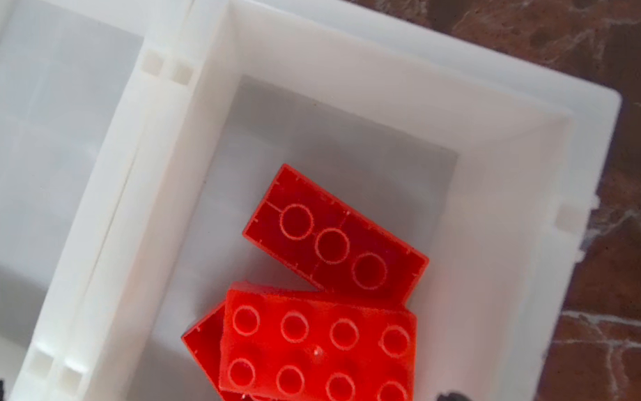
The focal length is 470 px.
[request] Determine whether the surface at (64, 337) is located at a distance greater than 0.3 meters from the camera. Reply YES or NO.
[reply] NO.
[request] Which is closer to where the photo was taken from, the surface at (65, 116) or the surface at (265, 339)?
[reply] The surface at (265, 339).
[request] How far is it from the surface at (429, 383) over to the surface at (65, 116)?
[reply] 0.180 meters.
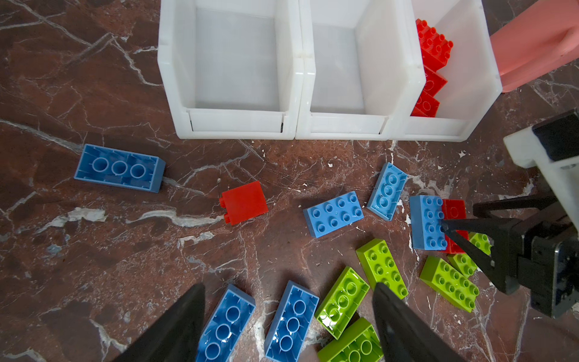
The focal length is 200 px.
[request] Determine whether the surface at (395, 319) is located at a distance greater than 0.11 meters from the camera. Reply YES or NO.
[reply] NO.
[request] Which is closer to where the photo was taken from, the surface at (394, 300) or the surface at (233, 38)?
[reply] The surface at (394, 300).
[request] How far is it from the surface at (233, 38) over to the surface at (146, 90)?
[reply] 0.121 meters.
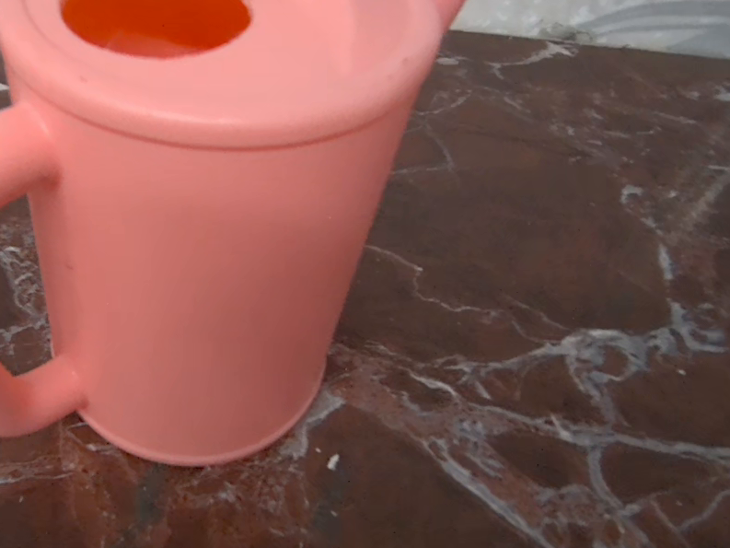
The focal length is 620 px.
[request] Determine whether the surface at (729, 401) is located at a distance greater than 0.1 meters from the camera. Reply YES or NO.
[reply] YES.
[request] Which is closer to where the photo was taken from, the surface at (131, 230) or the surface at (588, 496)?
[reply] The surface at (131, 230).
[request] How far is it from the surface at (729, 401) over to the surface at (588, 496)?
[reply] 0.072 meters.
